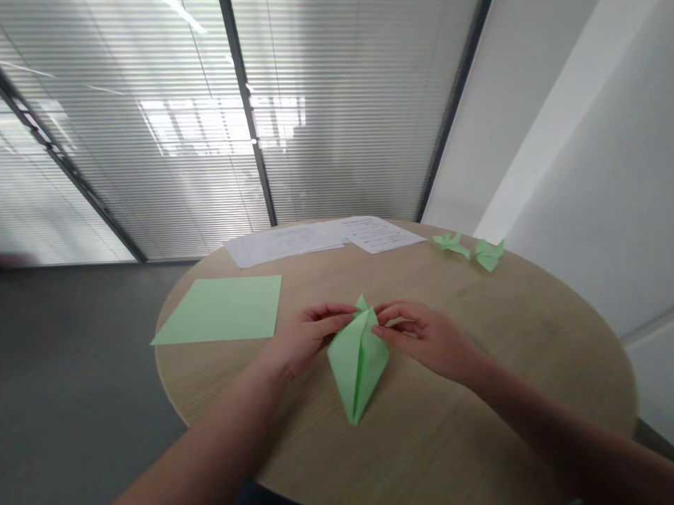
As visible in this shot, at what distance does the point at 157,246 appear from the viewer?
191.3cm

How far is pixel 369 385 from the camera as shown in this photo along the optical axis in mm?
271

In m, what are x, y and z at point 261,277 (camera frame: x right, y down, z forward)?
(-0.178, 0.077, 0.517)

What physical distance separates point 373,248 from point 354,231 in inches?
5.57

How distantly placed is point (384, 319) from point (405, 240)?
0.48m

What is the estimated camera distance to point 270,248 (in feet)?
2.10

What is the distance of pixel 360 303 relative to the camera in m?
0.32

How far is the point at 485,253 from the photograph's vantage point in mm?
592

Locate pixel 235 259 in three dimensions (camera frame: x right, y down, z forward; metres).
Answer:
(-0.276, 0.026, 0.587)

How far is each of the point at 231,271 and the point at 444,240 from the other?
56.5cm

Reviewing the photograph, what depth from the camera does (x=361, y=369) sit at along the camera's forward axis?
0.27m

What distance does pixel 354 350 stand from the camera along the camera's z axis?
27.2cm

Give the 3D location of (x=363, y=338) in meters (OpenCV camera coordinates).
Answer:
(0.032, 0.140, 0.276)

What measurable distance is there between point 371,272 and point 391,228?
0.34 meters

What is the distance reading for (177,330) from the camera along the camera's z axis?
1.205ft

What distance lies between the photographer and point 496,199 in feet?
3.62
